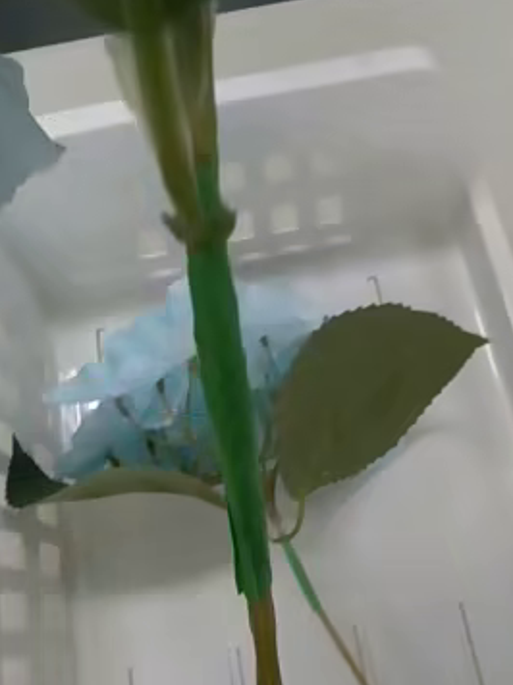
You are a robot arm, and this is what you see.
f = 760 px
Of the surface at (x=261, y=109) and the surface at (x=467, y=136), the more remote from the camera is the surface at (x=467, y=136).
The distance of the surface at (x=261, y=109) from the surface at (x=27, y=610) is about 249 mm.
From the lens, the surface at (x=338, y=180) is about 394 mm away.
The Euclidean distance from the surface at (x=269, y=435) to the surface at (x=350, y=516) measures 71 mm.
